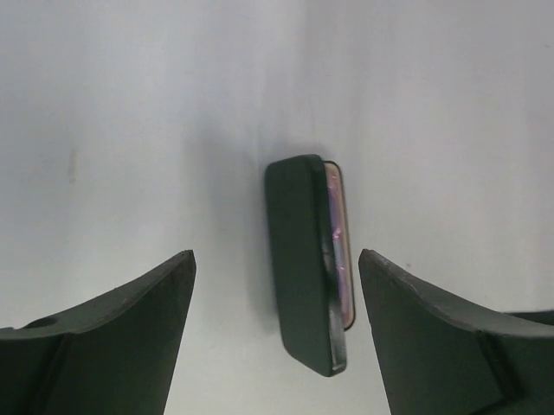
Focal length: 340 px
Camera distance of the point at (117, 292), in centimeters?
9.6
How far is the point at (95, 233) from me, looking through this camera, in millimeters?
246
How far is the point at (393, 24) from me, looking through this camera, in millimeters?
369
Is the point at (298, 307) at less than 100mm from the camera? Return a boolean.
False
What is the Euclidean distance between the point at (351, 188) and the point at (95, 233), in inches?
9.2
